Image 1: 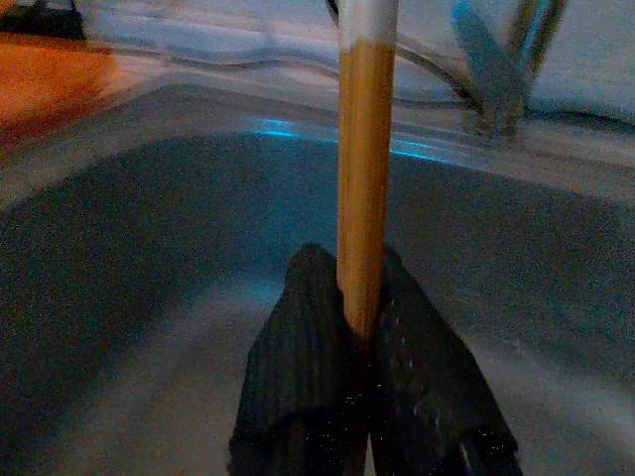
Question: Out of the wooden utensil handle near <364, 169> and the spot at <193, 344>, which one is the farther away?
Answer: spot at <193, 344>

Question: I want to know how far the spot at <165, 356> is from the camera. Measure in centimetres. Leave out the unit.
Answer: 31.5

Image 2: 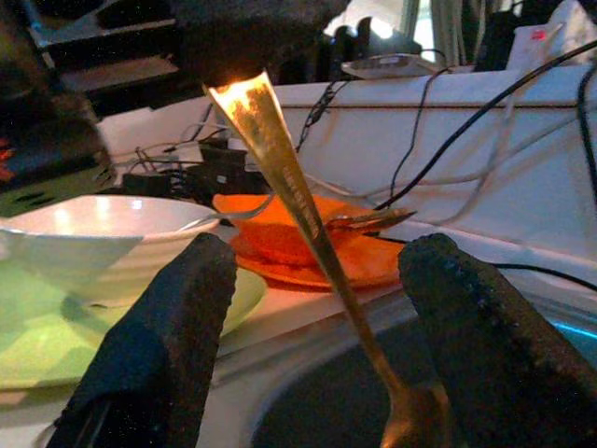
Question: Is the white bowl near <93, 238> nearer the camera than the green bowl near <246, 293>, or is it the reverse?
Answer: white bowl

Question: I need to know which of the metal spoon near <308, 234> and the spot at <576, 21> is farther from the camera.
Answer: spot at <576, 21>

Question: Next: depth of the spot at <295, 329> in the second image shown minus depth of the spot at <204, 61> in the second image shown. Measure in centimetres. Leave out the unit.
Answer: 20.2

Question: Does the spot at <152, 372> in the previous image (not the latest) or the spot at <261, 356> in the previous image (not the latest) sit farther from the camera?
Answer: spot at <152, 372> in the previous image (not the latest)

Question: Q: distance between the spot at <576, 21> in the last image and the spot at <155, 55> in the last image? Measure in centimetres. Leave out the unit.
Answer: 50.3

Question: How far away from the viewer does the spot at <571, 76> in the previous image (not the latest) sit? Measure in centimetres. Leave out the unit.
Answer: 30.1

